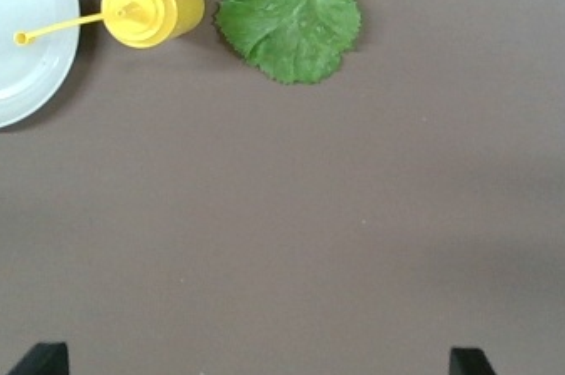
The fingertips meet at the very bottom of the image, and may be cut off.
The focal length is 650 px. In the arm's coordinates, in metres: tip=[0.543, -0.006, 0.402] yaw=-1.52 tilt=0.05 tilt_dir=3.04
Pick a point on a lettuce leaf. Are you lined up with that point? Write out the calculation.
Lettuce leaf: pixel (290, 19)
Spot straight below the gripper: (294, 118)
Error right in the image: about -0.001 m
Error up in the image: about 0.084 m
Image right, in the arm's axes = (cos(yaw), sin(yaw)) = (cos(-1.52), sin(-1.52)) = (0.051, -0.999)
Image up, in the arm's axes = (-sin(yaw), cos(yaw)) = (0.999, 0.051)
Move = error right * image right + error up * image up = -0.001 * (0.051, -0.999) + 0.084 * (0.999, 0.051) = (0.084, 0.005) m
Target = tip + move = (0.543, -0.006) + (0.084, 0.005) = (0.627, -0.001) m
Distance to move = sqrt(0.084^2 + 0.005^2) = 0.084 m
Lined up (within 0.02 m)? 0.084 >= 0.02, so no
